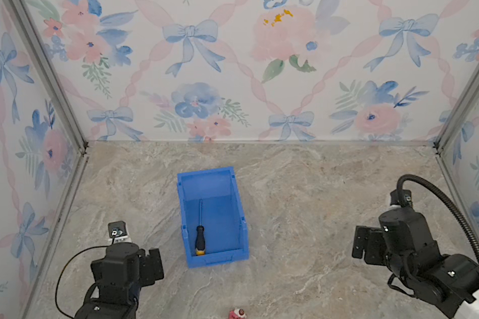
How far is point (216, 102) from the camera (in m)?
1.143
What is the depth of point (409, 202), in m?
0.666
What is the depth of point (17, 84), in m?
0.925
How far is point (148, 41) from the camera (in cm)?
98.7
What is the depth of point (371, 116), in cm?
118.7
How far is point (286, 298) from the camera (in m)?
0.909
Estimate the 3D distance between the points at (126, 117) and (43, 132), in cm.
24.2
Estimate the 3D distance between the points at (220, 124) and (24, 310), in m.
0.741
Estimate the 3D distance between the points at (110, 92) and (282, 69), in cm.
50.7
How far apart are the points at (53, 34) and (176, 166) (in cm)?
47.8
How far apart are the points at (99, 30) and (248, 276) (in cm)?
72.8
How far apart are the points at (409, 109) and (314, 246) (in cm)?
53.6
